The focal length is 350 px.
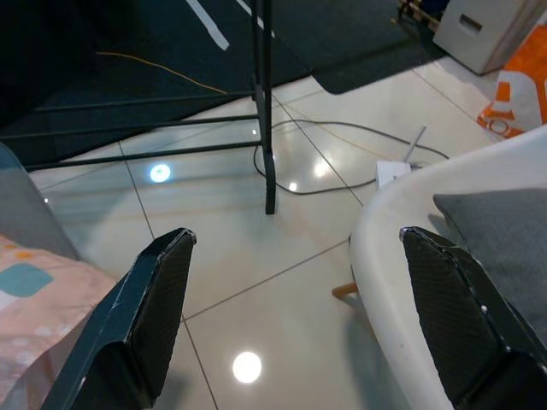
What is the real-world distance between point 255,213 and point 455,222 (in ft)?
2.005

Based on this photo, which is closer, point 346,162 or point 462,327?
point 462,327

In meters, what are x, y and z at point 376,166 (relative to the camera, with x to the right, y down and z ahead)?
(0.318, -0.118, 1.109)

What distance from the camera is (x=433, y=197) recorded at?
0.507m

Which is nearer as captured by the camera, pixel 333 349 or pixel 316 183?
pixel 333 349

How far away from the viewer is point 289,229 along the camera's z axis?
0.973 meters

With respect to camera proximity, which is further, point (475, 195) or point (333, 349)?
point (333, 349)

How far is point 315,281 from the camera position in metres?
0.888

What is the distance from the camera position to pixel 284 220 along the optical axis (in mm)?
990

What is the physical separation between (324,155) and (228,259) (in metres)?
0.469

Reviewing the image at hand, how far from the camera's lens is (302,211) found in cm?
100.9

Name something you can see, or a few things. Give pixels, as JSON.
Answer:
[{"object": "cable", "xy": [341, 188]}, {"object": "tiled floor", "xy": [213, 256]}]

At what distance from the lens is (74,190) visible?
1.027 m

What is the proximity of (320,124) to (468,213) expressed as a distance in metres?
0.820

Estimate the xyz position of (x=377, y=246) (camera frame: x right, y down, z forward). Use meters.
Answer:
(0.136, 0.057, 0.470)

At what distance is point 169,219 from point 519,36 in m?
1.306

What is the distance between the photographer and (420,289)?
100mm

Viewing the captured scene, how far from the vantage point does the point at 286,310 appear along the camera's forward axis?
2.778 ft
